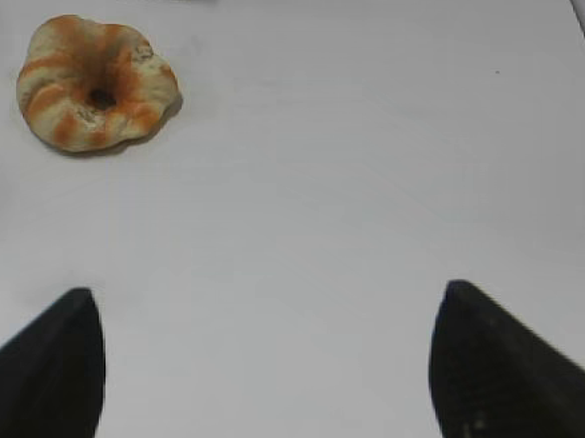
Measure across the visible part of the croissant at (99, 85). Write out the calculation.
Real size ~ 8.6 cm
Opposite edges: (86, 153), (111, 24)
Size in pixels = sqrt((111 - 86)**2 + (153 - 24)**2) = 131 px
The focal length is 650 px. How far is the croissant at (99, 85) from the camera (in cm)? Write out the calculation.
Depth = focal length * real size / size in pixels = 650 * 8.6 / 131 = 42.7 cm
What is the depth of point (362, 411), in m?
0.310
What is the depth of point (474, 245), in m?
0.370
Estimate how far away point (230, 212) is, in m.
0.384
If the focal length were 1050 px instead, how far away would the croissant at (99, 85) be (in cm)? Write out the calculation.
Depth = focal length * real size / size in pixels = 1050 * 8.6 / 131 = 68.9 cm
